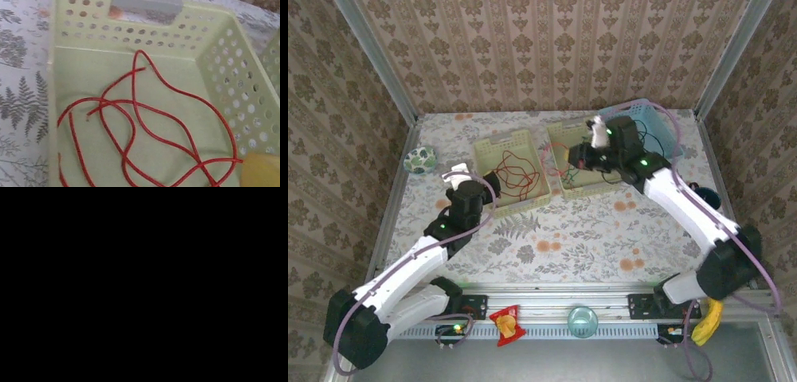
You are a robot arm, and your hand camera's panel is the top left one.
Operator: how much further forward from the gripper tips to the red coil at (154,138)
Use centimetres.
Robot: 18.6 centimetres.
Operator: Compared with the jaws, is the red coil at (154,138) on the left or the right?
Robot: Right.
